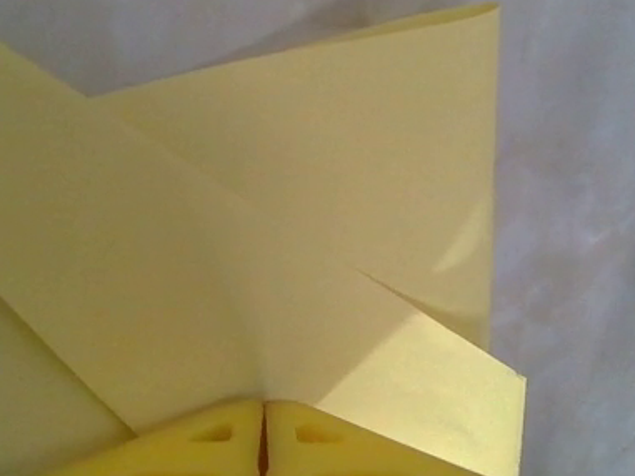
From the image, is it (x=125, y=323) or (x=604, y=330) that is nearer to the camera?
(x=125, y=323)

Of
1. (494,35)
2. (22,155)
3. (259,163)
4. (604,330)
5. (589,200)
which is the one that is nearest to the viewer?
(22,155)

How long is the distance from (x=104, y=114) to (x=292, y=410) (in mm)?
45

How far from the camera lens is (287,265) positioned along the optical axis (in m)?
0.091

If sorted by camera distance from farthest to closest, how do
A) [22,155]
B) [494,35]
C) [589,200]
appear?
[589,200], [494,35], [22,155]

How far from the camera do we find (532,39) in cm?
11.5

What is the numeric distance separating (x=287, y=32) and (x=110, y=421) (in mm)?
53

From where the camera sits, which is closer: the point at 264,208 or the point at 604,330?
the point at 264,208

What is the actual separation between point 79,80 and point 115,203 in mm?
14

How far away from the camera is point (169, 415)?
8.5cm

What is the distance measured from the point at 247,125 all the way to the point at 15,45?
29 millimetres

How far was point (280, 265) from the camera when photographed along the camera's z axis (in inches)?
3.54

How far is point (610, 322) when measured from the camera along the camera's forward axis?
170 mm

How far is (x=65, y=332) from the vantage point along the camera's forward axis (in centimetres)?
7.2

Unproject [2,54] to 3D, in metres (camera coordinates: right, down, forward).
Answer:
(-0.030, -0.018, 0.059)

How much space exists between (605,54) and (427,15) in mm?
56

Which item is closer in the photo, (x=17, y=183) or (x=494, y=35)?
(x=17, y=183)

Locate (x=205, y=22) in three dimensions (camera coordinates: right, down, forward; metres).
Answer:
(-0.013, -0.025, 0.073)

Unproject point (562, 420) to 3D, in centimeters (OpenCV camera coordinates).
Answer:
(5.9, 4.4, 16.7)

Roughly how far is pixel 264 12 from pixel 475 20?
0.129 feet

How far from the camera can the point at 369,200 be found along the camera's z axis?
3.85 inches

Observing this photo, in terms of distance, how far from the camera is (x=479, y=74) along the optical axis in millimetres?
107

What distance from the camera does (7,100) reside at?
60 mm
